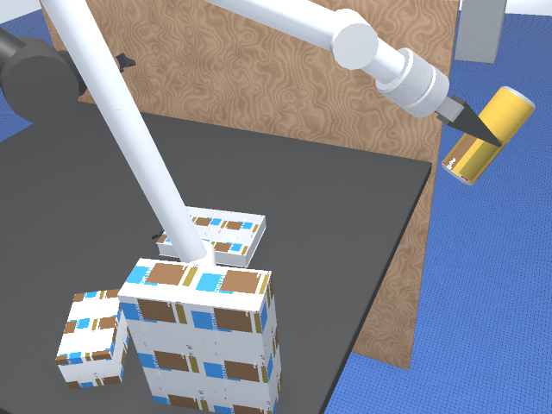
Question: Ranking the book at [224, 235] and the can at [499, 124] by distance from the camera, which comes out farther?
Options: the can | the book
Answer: the book

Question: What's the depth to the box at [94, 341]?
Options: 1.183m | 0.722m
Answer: 0.722m

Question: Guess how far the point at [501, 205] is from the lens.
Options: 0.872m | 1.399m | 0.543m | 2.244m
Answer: 2.244m

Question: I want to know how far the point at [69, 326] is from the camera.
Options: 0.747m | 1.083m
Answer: 0.747m

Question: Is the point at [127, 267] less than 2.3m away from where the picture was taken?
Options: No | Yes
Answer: Yes

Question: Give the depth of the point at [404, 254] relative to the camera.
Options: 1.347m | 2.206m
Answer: 1.347m

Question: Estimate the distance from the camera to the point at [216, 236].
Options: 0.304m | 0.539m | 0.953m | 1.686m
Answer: 0.953m

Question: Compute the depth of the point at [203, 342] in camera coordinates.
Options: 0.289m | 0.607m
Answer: 0.607m

